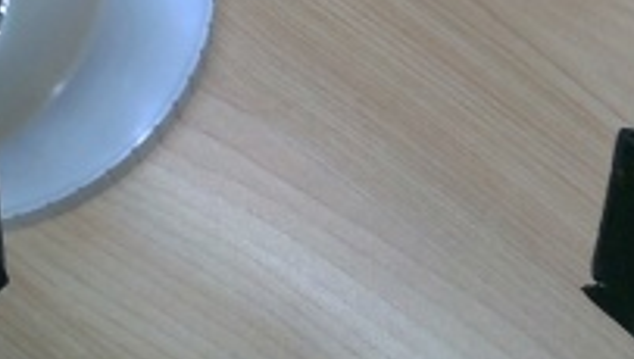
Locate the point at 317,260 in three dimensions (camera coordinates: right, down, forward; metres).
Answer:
(-0.001, 0.025, 0.222)

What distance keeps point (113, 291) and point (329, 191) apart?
0.249 ft

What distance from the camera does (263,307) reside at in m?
0.21

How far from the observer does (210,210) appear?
21.9 centimetres

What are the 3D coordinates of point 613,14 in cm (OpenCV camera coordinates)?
(11.1, -6.3, 26.4)

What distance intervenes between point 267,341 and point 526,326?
0.08m

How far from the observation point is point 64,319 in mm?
204

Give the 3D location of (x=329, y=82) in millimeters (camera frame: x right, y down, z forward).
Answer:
(4, -34, 237)

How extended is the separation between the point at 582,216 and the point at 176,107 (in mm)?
141

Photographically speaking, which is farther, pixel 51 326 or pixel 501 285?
pixel 501 285

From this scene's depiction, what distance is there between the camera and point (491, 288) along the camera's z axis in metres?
0.23

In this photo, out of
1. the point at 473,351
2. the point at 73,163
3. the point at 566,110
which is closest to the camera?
the point at 73,163

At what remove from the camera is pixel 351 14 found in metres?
0.25

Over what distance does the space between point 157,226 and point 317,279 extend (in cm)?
5.3

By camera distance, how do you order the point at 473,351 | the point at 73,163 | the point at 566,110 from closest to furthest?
1. the point at 73,163
2. the point at 473,351
3. the point at 566,110

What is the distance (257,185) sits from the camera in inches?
8.80

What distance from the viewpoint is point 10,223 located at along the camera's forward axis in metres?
0.20

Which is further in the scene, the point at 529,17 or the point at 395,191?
the point at 529,17

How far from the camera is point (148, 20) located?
8.57 inches

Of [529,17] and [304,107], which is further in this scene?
[529,17]

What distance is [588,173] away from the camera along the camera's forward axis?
0.805ft
